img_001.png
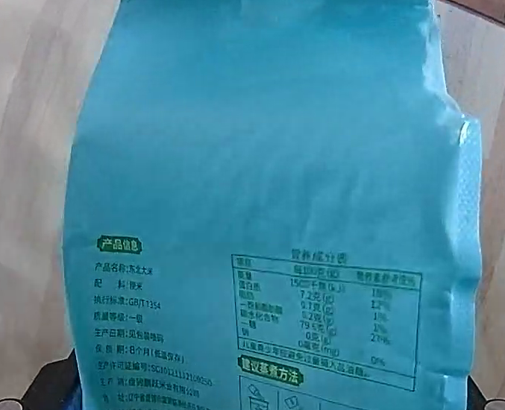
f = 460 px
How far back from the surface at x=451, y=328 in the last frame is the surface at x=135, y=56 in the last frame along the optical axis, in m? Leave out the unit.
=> 0.021
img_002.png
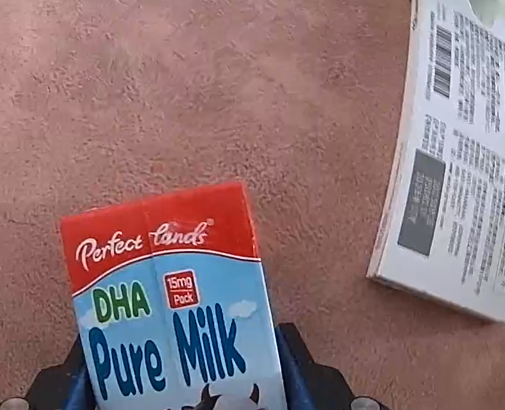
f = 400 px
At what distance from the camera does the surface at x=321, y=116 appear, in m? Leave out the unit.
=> 0.143
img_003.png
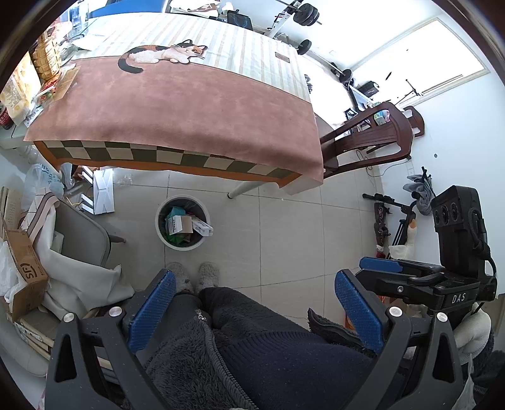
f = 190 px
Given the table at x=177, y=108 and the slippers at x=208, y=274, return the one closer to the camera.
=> table
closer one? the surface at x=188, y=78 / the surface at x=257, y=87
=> surface at x=188, y=78
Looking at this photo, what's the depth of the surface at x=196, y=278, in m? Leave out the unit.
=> 1.019
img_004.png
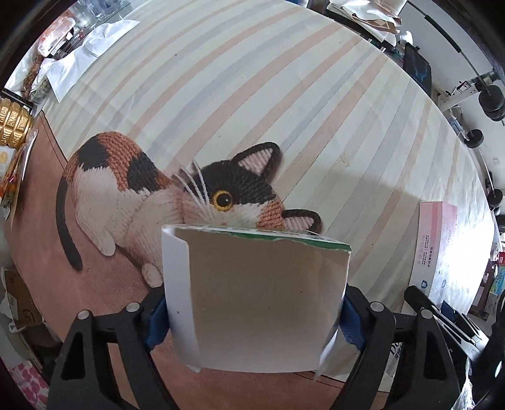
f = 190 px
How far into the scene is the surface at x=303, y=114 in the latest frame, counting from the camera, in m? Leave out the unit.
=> 0.158
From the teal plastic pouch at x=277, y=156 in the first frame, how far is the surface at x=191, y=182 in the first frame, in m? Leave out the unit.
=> 0.017
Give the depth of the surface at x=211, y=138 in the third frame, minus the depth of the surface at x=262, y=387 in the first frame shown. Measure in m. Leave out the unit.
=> 0.332
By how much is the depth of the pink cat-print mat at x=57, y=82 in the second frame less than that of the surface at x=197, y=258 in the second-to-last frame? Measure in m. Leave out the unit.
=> 0.913
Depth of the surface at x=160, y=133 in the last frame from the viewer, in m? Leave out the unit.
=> 0.155
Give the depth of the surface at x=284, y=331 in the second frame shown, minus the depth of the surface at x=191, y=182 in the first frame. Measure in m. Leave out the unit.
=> 0.022
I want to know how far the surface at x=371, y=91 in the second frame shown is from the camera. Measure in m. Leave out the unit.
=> 0.148
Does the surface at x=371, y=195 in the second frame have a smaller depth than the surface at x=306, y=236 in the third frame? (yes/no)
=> yes
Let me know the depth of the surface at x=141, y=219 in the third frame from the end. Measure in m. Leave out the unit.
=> 0.095
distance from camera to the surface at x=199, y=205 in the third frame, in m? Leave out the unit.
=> 0.849
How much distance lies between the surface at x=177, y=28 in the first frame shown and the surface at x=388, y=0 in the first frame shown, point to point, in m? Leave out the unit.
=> 0.047
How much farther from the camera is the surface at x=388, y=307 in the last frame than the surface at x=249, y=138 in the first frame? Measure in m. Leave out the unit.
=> 0.073
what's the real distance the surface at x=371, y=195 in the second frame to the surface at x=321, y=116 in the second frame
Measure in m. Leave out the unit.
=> 0.035
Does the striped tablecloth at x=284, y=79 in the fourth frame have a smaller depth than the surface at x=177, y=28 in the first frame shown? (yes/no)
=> no
